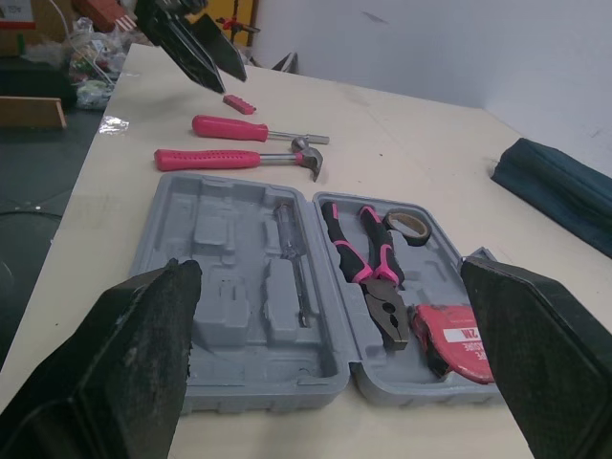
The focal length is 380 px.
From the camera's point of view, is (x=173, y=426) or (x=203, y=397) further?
(x=203, y=397)

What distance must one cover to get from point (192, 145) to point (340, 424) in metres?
0.32

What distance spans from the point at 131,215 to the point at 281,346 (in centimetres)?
16.4

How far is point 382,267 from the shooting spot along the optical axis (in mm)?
281

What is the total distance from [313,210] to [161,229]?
0.12 meters

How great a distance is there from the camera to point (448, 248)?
1.106 ft

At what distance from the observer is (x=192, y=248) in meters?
0.26

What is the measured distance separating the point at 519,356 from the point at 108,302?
7.9 cm

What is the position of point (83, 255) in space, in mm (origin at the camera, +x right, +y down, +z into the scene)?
(-150, 15, 247)

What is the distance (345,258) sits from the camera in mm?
287

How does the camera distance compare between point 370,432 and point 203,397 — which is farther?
point 370,432

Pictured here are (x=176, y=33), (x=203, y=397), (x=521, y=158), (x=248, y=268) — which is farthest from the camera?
(x=521, y=158)

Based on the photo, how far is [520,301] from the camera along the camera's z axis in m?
0.07

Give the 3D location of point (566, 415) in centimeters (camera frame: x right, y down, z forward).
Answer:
(4.2, 3.0, 6.2)

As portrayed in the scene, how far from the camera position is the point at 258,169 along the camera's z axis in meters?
0.40

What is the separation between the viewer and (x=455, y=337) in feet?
0.79

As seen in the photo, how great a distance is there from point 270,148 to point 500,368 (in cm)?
40.2

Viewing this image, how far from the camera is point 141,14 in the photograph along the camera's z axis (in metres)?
0.37

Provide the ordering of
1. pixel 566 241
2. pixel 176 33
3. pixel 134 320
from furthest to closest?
pixel 566 241, pixel 176 33, pixel 134 320

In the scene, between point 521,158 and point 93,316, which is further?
point 521,158

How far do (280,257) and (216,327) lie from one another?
0.271ft

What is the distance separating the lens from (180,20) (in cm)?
38.4

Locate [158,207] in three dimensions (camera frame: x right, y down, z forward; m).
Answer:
(-0.111, -0.018, 0.275)
